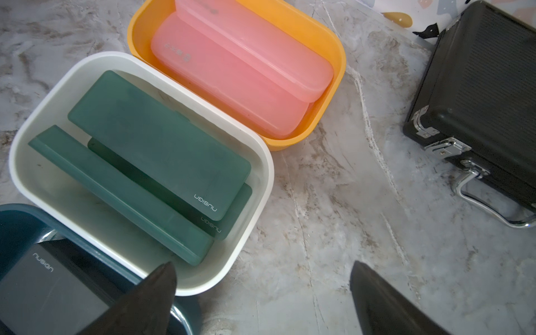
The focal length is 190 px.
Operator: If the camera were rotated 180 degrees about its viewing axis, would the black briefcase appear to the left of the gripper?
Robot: yes
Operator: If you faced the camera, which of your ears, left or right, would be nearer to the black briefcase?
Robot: left
